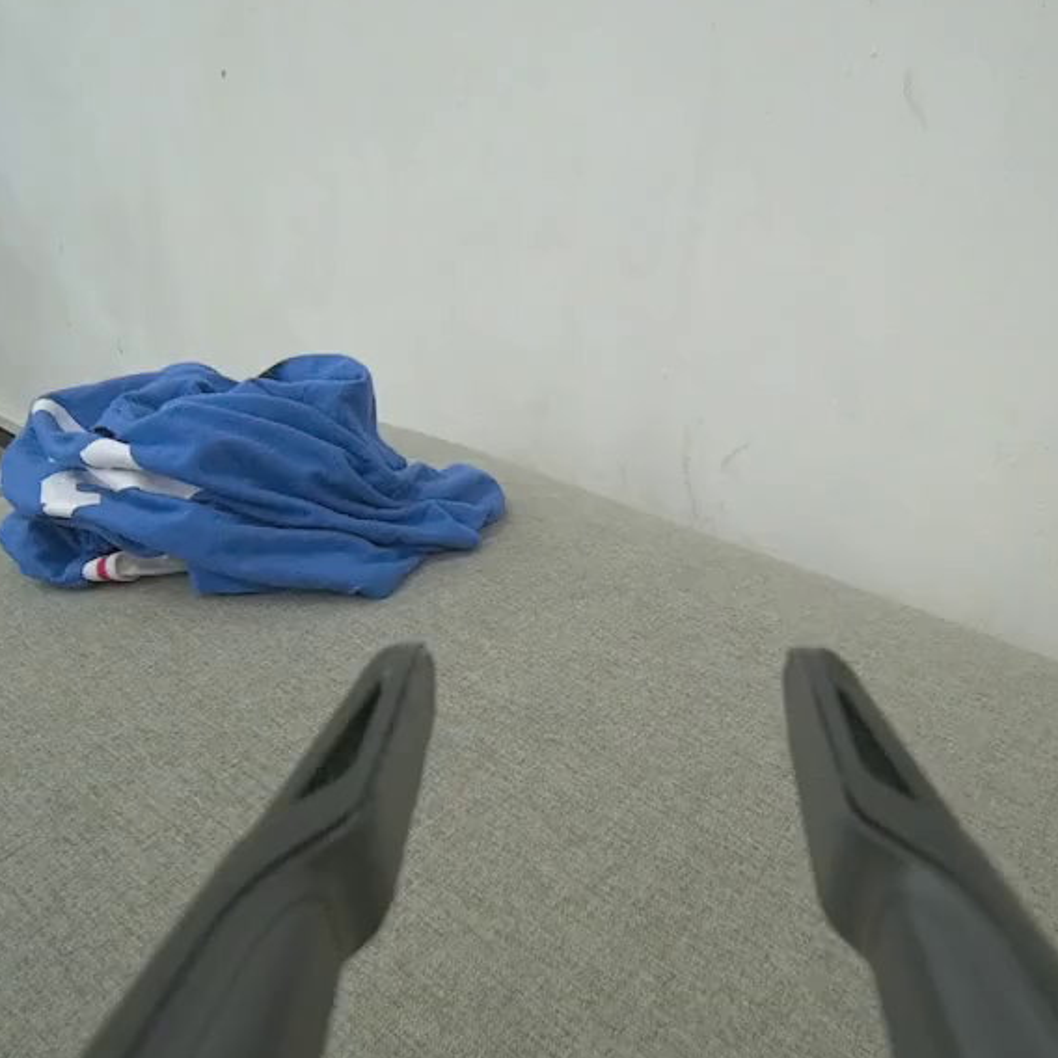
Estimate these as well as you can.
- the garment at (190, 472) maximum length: 234 millimetres.
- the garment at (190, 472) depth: 391 millimetres.
